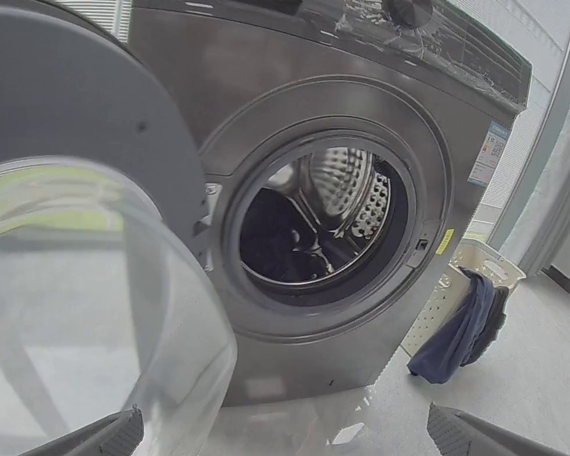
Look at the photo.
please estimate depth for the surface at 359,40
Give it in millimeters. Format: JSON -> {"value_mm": 316}
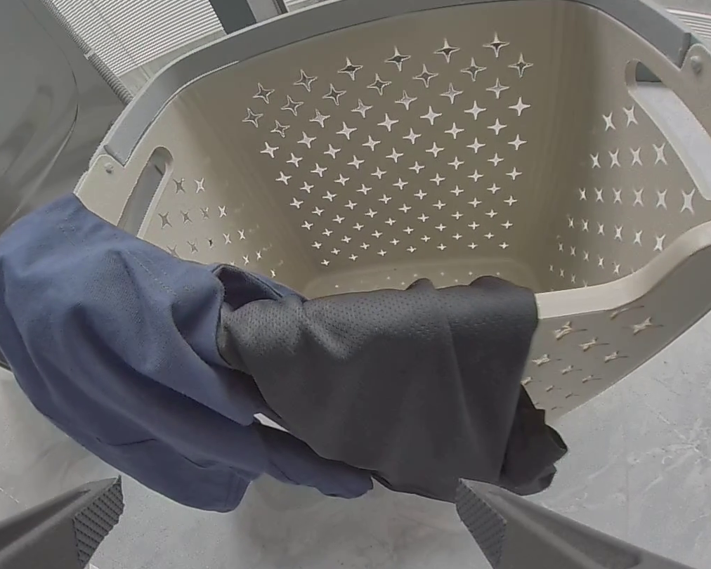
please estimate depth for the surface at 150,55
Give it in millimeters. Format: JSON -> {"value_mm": 720}
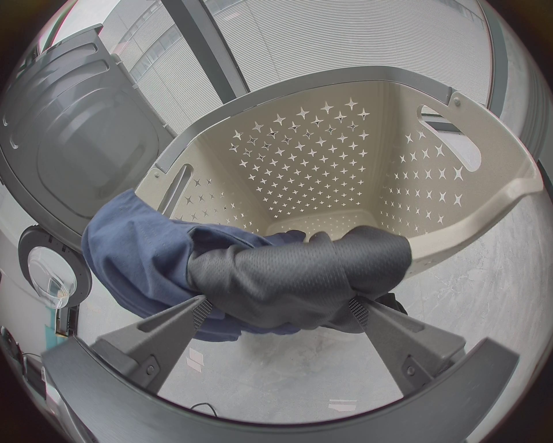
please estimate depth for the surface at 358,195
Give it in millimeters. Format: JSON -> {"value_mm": 352}
